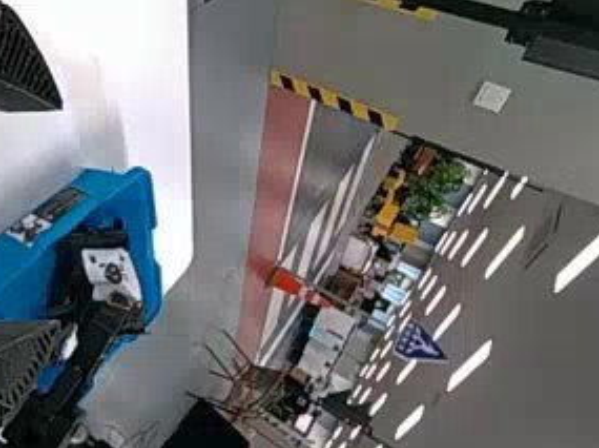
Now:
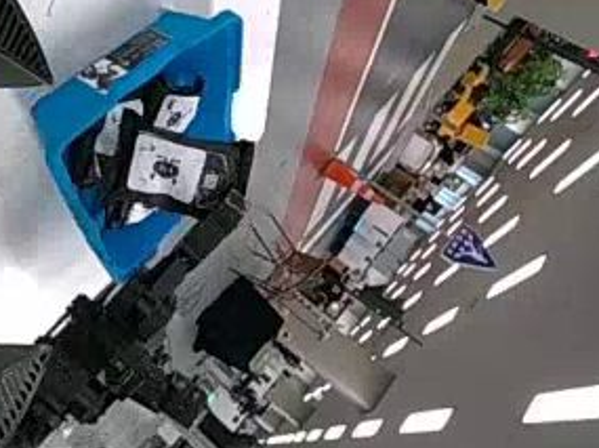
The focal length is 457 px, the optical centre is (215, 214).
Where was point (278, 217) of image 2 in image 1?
[231, 332]
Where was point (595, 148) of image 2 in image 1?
[509, 234]
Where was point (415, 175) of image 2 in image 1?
[358, 275]
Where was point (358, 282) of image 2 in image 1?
[322, 391]
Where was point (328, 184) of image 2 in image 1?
[277, 293]
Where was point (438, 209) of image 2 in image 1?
[387, 305]
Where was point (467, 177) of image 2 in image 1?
[407, 272]
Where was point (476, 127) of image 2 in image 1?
[404, 225]
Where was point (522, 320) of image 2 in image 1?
[485, 410]
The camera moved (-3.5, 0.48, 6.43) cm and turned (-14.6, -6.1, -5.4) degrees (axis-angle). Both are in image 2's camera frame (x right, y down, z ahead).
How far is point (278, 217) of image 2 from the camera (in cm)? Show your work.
Match in image 1: (231, 332)
Lens distortion: small
Corrected for the turn = (231, 332) rotated by (14.6, 6.1, 5.4) degrees = (273, 217)
Parallax in x = 273 - 278 = -5 px, too small to triangulate
Depth by eye ≈ 497.9 cm
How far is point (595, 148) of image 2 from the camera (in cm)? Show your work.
Match in image 1: (509, 234)
Lens distortion: too large to triangulate
Depth by eye ≈ 621.3 cm
